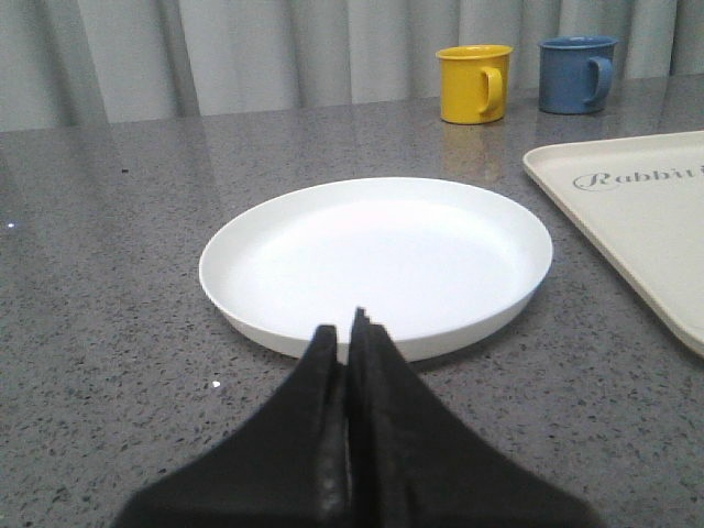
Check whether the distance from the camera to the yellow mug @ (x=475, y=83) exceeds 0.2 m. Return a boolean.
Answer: True
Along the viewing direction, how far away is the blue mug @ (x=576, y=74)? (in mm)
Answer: Depth: 539 mm.
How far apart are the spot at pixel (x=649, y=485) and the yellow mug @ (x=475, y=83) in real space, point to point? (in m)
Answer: approx 0.438 m
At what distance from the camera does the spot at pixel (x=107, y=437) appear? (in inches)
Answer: About 8.0 in.
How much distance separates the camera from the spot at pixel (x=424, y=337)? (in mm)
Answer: Its depth is about 213 mm.
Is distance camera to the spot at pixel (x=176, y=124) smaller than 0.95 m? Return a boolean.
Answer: True
